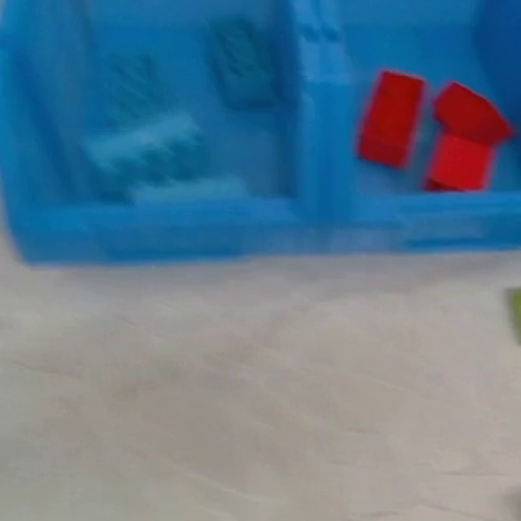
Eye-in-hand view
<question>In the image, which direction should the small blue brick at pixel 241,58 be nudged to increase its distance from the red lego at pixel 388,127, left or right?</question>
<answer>left</answer>
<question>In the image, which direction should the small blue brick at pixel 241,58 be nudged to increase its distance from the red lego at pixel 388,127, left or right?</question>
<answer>left</answer>
